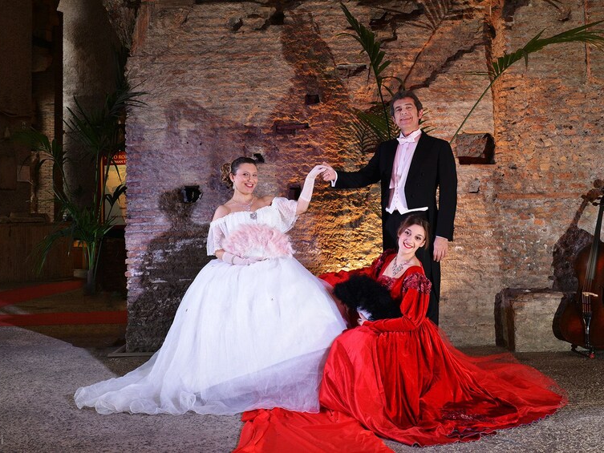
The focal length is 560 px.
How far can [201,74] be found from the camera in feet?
16.8

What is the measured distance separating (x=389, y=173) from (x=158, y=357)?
1.94m

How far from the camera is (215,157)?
5100 millimetres

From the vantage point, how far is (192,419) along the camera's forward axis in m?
3.18

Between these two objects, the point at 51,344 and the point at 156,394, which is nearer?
the point at 156,394

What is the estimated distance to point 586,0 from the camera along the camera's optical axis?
5056 mm

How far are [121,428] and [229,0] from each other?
386cm

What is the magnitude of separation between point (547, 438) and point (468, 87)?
3.27m

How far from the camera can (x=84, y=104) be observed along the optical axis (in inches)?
442

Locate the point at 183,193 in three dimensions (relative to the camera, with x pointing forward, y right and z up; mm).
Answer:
(5068, -1067, 296)

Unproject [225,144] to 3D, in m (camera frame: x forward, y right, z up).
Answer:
(5.12, -0.69, 0.74)

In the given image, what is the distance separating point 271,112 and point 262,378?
8.81 feet

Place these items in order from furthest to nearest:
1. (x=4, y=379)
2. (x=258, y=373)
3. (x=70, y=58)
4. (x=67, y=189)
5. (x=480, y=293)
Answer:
1. (x=70, y=58)
2. (x=67, y=189)
3. (x=480, y=293)
4. (x=4, y=379)
5. (x=258, y=373)

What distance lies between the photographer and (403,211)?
12.1 feet

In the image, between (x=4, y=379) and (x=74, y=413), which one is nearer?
(x=74, y=413)

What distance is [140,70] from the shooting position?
202 inches

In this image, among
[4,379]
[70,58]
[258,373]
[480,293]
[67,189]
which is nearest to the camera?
[258,373]

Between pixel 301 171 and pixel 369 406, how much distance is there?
2605mm

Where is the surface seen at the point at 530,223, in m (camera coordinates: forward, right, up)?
(5.11, 2.07, 0.03)

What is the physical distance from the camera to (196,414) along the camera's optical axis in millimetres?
3258

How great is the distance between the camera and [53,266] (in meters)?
12.3

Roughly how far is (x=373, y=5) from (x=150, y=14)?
6.71 ft
